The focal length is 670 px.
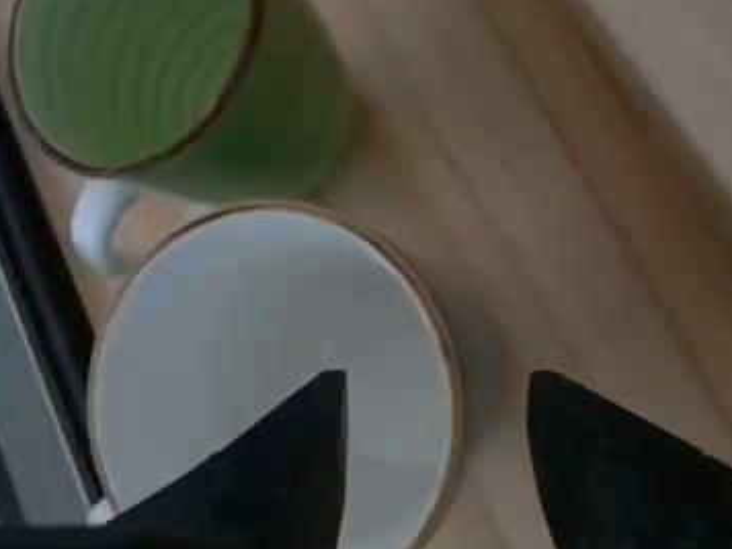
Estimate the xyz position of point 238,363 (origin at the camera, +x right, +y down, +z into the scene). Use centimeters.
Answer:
(-2.9, 2.0, 15.2)

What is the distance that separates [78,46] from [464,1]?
14.0cm

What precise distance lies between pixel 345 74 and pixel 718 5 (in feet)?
0.425

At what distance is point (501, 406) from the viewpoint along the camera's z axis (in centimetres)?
23.5

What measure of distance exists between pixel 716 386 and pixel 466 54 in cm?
14.8

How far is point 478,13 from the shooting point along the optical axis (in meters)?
0.252

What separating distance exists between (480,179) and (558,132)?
0.032 metres

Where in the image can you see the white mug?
[261, 386]

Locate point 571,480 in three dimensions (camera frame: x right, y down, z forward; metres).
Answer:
(0.027, 0.027, 0.086)

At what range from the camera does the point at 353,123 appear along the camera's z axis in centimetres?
25.7

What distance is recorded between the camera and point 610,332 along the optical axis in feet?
0.733

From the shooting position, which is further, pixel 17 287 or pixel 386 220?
pixel 17 287

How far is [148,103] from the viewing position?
186 millimetres

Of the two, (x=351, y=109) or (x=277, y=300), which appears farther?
(x=351, y=109)

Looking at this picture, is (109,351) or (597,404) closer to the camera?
(597,404)

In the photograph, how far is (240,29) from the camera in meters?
0.174

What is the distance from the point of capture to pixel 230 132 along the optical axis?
7.19 inches

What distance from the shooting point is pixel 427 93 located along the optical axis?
25.6 cm
